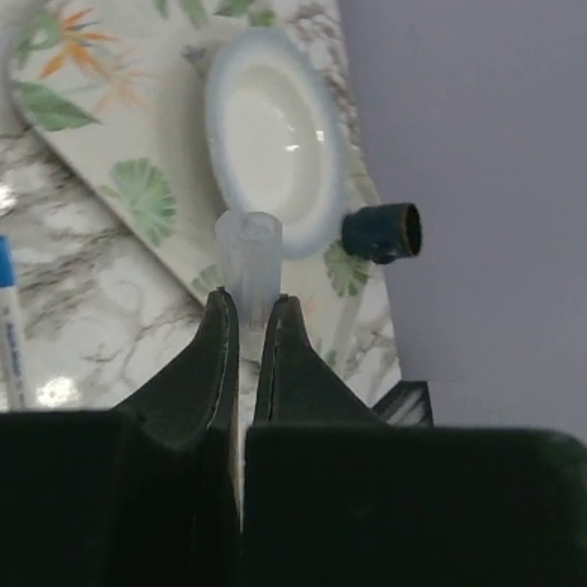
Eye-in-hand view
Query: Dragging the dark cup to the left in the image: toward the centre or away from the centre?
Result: toward the centre
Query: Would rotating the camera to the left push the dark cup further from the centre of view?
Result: yes
